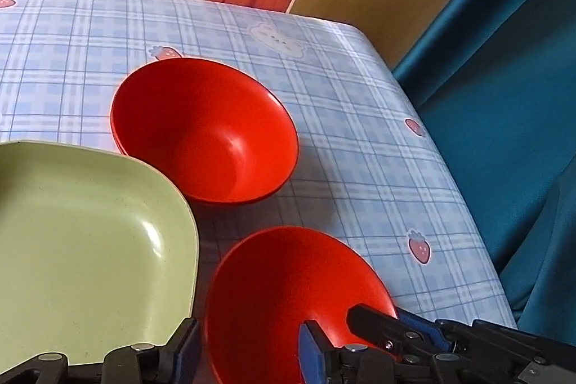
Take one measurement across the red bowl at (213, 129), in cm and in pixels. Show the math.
Real span ~ 11.2 cm
Edges: (129, 75), (284, 182)
Span in the image = sqrt((284 - 129)**2 + (182 - 75)**2) = 188 px
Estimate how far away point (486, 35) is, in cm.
48.5
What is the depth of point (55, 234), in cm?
21.6
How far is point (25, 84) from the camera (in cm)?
26.4
